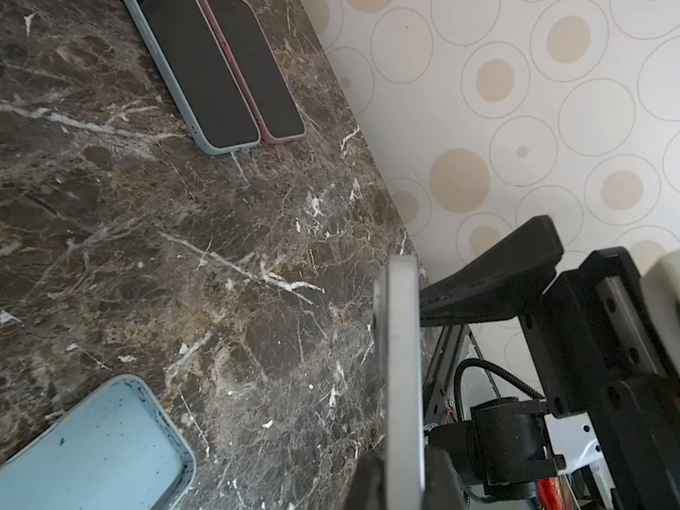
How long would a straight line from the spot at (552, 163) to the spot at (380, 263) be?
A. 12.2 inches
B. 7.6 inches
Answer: A.
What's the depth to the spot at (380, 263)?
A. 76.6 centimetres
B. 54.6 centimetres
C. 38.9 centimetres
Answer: B.
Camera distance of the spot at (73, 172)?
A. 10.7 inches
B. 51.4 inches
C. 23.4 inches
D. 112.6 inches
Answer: A.
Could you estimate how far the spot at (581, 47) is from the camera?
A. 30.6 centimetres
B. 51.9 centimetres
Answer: B.
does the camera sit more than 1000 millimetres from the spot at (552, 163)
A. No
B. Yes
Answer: A.
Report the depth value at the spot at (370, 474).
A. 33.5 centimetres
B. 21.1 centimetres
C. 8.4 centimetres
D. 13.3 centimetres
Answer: C.
